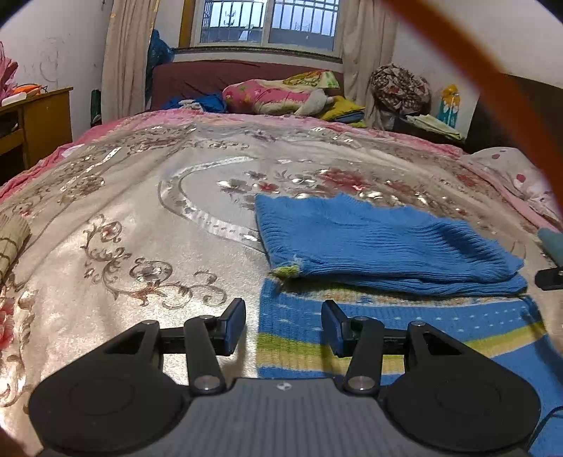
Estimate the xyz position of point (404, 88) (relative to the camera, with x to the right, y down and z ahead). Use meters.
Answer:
(0.907, -1.193, 1.571)

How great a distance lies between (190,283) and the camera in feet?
0.659

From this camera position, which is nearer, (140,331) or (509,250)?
(140,331)

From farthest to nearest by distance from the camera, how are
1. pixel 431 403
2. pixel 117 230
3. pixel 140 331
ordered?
pixel 117 230, pixel 140 331, pixel 431 403

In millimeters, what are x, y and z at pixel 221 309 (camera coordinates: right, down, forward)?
(-45, 46, 184)

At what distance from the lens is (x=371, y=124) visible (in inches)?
74.09

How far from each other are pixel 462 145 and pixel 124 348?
1819mm

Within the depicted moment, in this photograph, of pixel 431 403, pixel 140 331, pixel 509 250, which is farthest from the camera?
pixel 509 250

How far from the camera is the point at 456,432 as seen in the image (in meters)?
0.036

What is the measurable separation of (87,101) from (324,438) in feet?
8.184

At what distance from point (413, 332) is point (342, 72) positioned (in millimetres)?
2294

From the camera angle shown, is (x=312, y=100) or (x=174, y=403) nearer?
(x=174, y=403)

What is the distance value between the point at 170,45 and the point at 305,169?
2.187 m

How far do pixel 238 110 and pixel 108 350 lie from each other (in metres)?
1.783

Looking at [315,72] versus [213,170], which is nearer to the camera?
[213,170]

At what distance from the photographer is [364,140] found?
843mm

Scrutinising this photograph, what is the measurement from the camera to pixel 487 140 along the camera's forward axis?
3.587ft

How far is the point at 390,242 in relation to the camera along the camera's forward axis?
0.824ft

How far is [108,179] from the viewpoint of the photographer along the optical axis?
37.8 cm

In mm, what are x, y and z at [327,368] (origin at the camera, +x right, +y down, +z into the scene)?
(28, 79, 156)

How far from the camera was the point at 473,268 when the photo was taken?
0.746 feet

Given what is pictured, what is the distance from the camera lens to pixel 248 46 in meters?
1.734

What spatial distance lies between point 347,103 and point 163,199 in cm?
181.4
